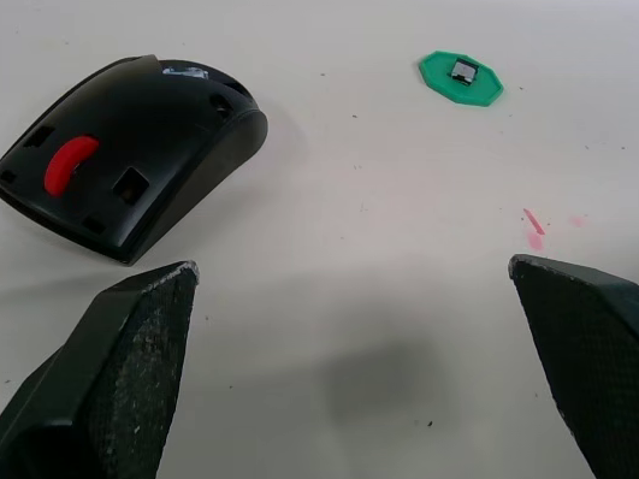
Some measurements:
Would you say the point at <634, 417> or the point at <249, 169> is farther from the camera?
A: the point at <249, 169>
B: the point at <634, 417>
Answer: A
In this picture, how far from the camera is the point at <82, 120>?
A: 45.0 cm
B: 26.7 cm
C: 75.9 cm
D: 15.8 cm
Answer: D
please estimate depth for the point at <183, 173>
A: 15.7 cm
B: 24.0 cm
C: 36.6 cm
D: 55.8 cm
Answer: A
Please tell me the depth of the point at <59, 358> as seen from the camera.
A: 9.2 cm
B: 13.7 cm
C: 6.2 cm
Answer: C
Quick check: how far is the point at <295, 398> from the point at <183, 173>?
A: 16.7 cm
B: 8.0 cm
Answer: B
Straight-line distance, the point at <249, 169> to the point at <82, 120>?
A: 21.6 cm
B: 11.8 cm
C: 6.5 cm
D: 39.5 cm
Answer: C
